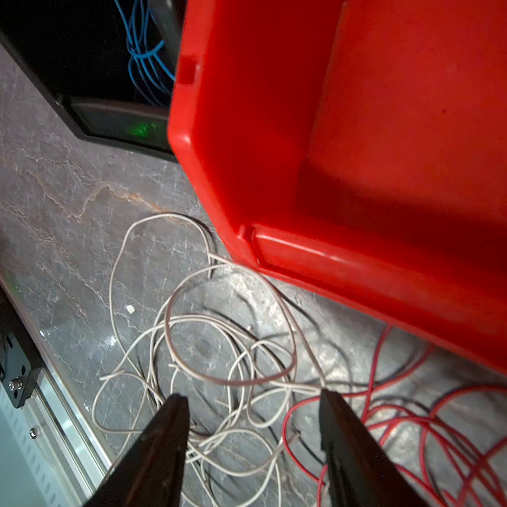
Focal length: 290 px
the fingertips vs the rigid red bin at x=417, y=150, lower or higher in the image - lower
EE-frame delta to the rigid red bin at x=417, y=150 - right 6.6 centimetres, up 6.9 centimetres, forward 5.6 centimetres
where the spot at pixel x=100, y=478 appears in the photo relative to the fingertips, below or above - below
